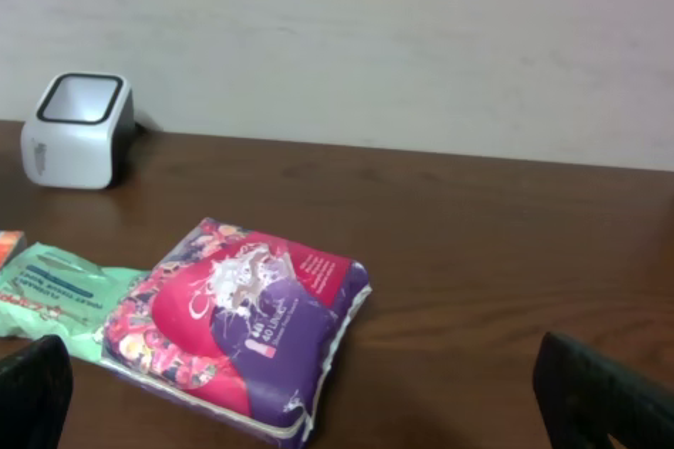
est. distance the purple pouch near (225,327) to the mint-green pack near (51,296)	5.1 inches
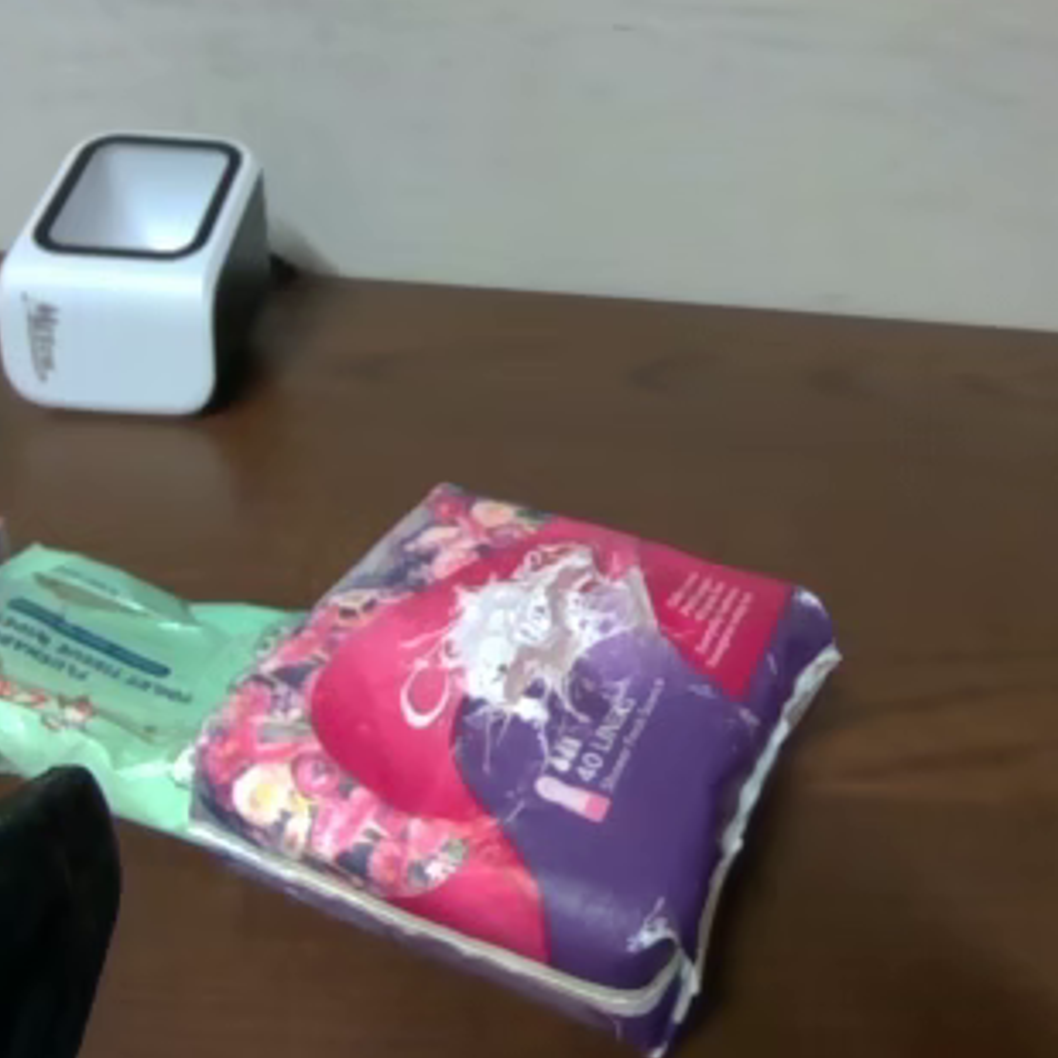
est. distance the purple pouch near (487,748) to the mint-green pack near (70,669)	5.2 inches
